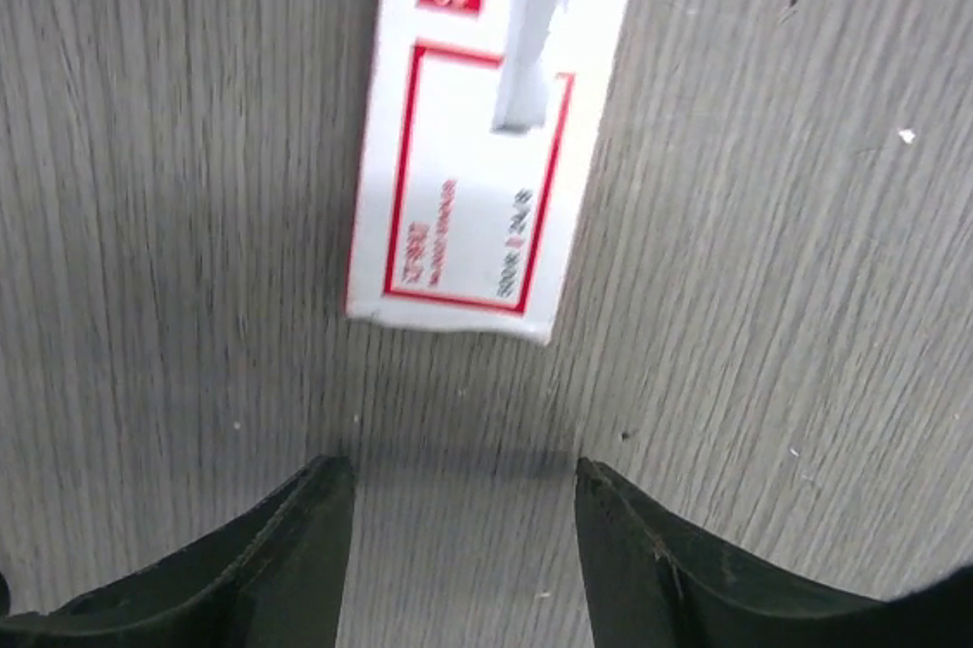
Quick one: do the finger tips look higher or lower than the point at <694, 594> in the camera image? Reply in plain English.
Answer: In the camera image, the finger tips appear higher than the point at <694, 594>.
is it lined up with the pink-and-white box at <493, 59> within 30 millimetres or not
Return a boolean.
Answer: False
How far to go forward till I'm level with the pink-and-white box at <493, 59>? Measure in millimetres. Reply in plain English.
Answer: 28 millimetres ahead.
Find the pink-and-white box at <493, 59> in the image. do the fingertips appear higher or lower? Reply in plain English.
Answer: The fingertips are lower in the image.
